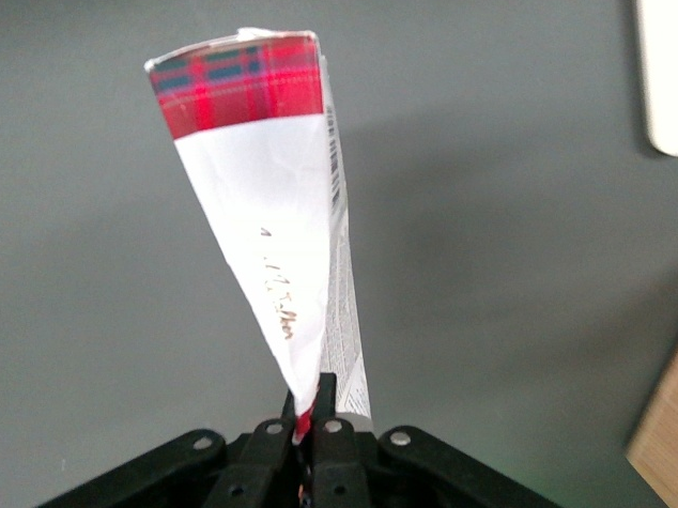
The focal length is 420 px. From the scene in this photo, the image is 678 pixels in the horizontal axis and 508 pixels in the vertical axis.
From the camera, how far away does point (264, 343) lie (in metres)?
0.497

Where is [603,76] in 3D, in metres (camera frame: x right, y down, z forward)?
(0.269, -0.180, 0.420)

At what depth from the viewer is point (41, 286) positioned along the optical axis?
1.496 ft

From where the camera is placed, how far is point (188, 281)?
0.465 metres

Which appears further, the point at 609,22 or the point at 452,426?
the point at 452,426

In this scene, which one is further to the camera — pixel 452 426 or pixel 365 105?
pixel 452 426

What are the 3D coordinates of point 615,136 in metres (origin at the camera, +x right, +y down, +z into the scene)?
(0.295, -0.126, 0.440)

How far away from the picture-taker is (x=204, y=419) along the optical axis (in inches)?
20.77

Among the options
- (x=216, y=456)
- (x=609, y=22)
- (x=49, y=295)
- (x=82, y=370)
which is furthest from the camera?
(x=82, y=370)

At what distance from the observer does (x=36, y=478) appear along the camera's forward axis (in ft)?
1.784

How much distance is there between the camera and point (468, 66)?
0.410 meters

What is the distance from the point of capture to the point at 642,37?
1.344 ft

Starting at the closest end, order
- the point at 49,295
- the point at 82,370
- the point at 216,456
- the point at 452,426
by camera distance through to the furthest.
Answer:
the point at 216,456, the point at 49,295, the point at 82,370, the point at 452,426

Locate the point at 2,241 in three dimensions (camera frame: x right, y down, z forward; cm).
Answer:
(-35.5, -1.4, 43.8)

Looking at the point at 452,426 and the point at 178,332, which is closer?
the point at 178,332

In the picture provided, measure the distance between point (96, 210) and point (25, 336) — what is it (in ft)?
0.598

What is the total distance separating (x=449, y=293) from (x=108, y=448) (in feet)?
1.574

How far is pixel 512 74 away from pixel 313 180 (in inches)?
15.03

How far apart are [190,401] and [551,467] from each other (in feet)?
1.690

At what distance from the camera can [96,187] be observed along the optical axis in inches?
16.73

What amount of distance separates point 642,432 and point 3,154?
2.784ft

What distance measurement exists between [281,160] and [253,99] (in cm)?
1.7

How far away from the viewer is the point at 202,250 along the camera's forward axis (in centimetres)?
45.4
